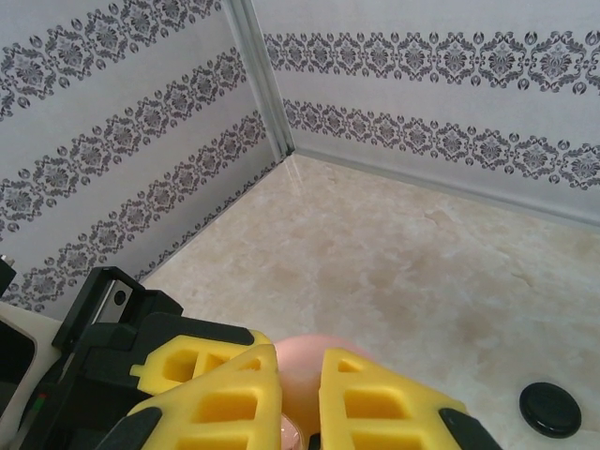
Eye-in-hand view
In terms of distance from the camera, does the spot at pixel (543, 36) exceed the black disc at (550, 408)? yes
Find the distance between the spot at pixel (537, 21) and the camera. Roughly 0.413 metres from the viewpoint.
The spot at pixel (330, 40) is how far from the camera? Around 0.613 metres.
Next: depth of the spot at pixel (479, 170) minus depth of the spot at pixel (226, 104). Depth difference is -0.151 metres.
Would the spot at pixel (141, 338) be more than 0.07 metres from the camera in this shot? yes
